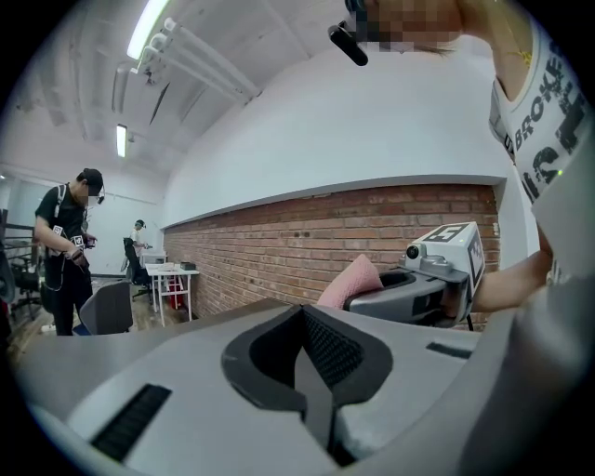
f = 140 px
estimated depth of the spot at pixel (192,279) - 1.695 metres
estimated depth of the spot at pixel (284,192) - 0.791 metres
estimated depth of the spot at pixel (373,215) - 0.665 metres
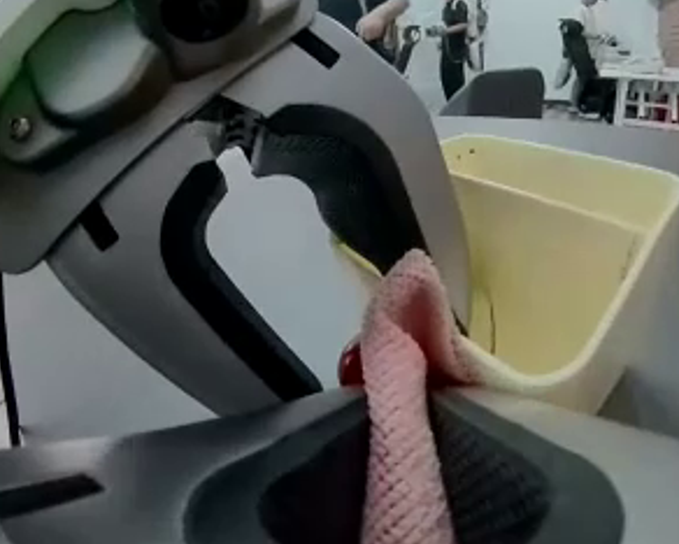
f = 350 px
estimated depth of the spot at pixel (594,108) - 2.333 metres
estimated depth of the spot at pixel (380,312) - 0.094 metres
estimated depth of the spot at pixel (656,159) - 0.333 metres
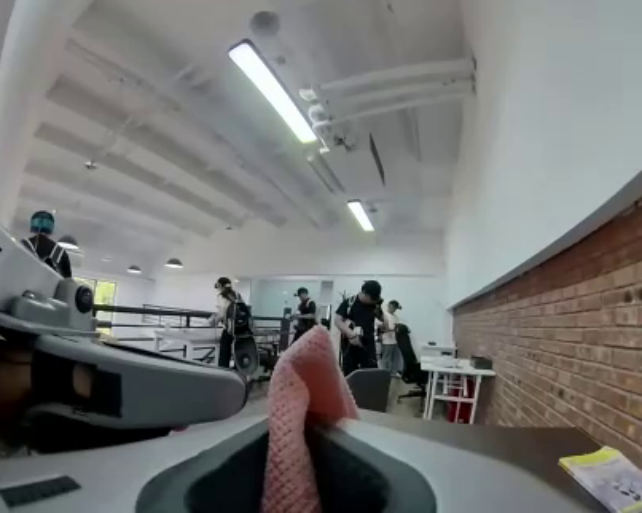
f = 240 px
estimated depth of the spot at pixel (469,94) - 1.571 metres
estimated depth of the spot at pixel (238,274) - 5.378 metres
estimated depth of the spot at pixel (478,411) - 1.808 metres
